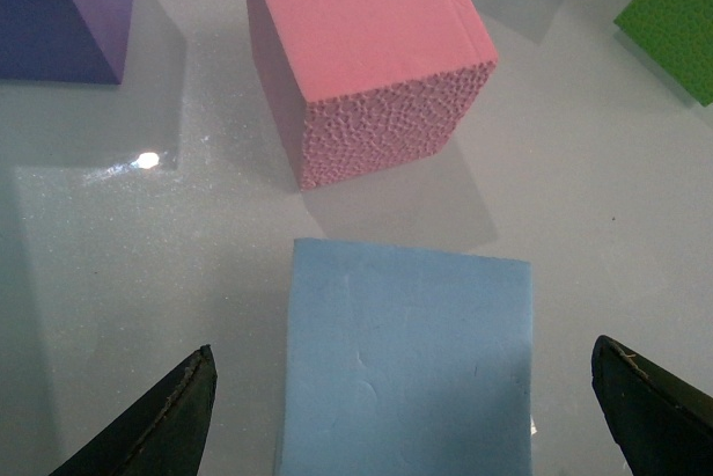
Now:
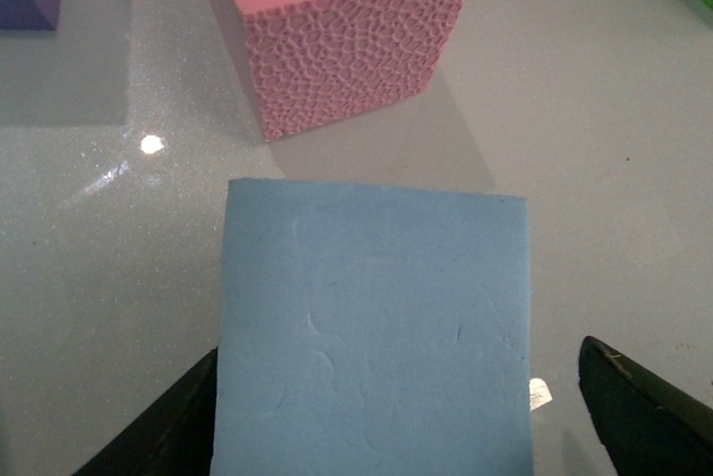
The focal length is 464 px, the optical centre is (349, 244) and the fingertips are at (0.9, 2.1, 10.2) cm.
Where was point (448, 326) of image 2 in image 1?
[468, 365]
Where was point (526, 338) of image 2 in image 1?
[529, 377]
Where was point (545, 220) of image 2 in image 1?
[542, 268]
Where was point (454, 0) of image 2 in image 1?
[473, 89]
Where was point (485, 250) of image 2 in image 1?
[497, 304]
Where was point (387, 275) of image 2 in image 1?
[419, 321]
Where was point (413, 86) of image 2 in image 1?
[431, 148]
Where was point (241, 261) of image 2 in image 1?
[302, 306]
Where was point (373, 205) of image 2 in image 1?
[409, 264]
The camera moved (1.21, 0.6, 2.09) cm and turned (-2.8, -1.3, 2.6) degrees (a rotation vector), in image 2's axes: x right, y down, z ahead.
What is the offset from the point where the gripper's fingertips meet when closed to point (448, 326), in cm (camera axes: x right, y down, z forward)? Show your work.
Same point in image 1: (468, 365)
Lens distortion: small
With the camera's turn undone = (468, 365) rotated by (2.8, 1.3, -2.6) degrees = (483, 336)
Parallax in x = 483 - 448 = 35 px
Pixels from centre = 483 - 349 = 134 px
Depth = (focal length * move right - pixels from centre * move ahead) / parallax = (464 * 1.21 - 134 * 2.09) / 35 = (561.44 - 280.06) / 35 = 281.38 / 35 = 8.0 cm
Right of the camera = (x - centre x) * depth / focal length = (448 - 349) * 8.0 / 464 = 1.7 cm
Down from the camera = (y - centre y) * depth / focal length = (326 - 244) * 8.0 / 464 = 1.4 cm
From the fingertips = (right, down, depth) - fingertips = (1.7, 1.4, 8.0) - (0.9, 2.1, 10.2) = (0.8, -0.7, -2.2) cm
Between the fingers? maybe
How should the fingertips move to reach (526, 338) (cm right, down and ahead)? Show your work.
Same point in image 1: (529, 377)
Lens distortion: small, but the shift is too small to rely on once the turn is undone
Estimated depth ~ 8.2 cm
Right of the camera = (x - centre x) * depth / focal length = (526 - 349) * 8.2 / 464 = 3.1 cm
Down from the camera = (y - centre y) * depth / focal length = (338 - 244) * 8.2 / 464 = 1.7 cm
From the fingertips = (right, down, depth) - fingertips = (3.1, 1.7, 8.2) - (0.9, 2.1, 10.2) = (2.2, -0.4, -2.0) cm
Between the fingers? maybe
